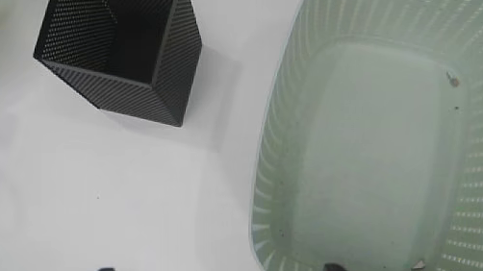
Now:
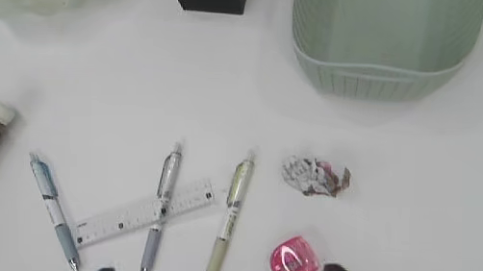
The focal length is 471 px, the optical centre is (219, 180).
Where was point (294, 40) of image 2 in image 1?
[257, 247]
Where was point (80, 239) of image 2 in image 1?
out of view
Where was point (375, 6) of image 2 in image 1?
[365, 144]
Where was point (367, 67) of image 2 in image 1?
out of view
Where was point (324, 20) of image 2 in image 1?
[295, 157]
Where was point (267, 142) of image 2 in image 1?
out of view
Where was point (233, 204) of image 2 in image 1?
out of view
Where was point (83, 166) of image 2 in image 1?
out of view
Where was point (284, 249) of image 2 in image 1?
out of view
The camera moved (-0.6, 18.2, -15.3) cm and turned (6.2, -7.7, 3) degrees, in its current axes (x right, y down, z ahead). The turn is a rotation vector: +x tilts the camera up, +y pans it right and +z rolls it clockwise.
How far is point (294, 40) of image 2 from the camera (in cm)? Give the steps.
In image 1: (257, 247)
Lens distortion: small
Without the rotation = (257, 247) rotated by (-6.2, 7.7, -3) degrees = (328, 298)
Disparity in y = 298 − 40 = 258 px
Pixels from centre = 298 − 180 = 118 px
Depth = (focal length × move down − pixels from centre × move ahead) / disparity = (471 × 18.2 − 118 × (-15.3)) / 258 = (8572.2 − (-1805.4)) / 258 = 10377.6 / 258 = 40.2 cm
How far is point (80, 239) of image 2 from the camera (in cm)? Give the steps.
In image 1: out of view, so can't triangulate
Depth by eye ≈ 50.1 cm
